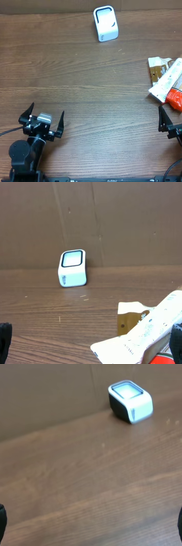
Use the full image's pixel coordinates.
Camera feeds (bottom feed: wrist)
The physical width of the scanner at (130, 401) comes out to 11.7 centimeters.
